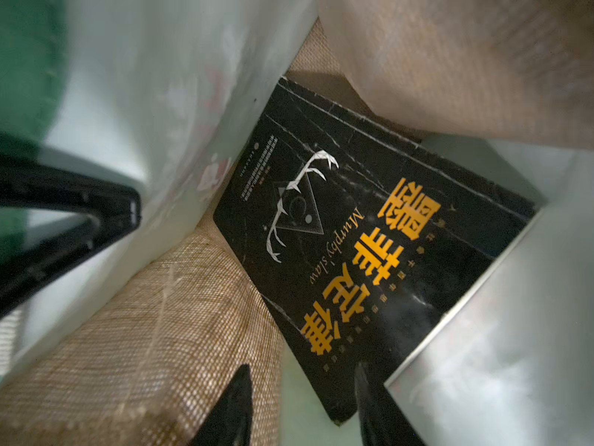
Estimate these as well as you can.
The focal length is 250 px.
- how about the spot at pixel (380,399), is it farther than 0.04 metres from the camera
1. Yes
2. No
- 1
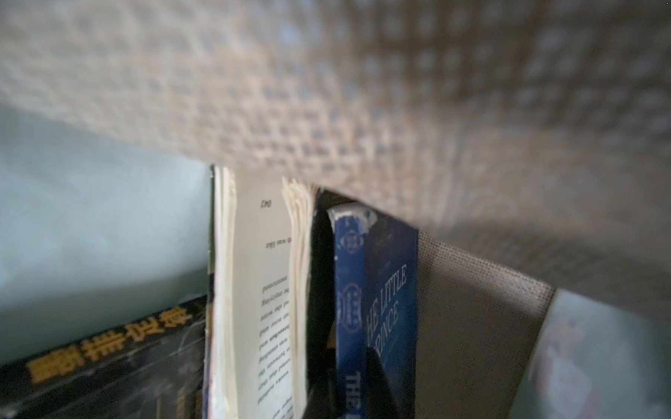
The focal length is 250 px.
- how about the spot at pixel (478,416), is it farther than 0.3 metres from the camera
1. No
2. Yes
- 1
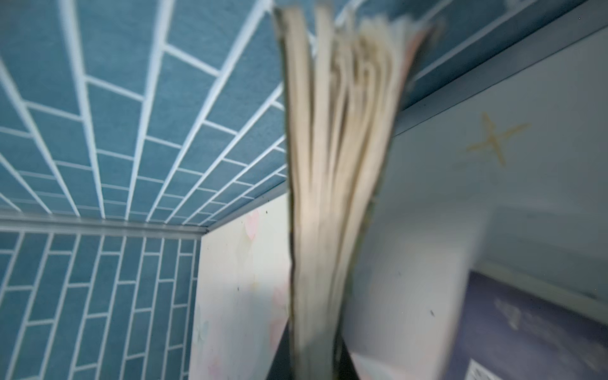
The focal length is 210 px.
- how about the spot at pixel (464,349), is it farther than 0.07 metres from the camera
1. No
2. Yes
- 2
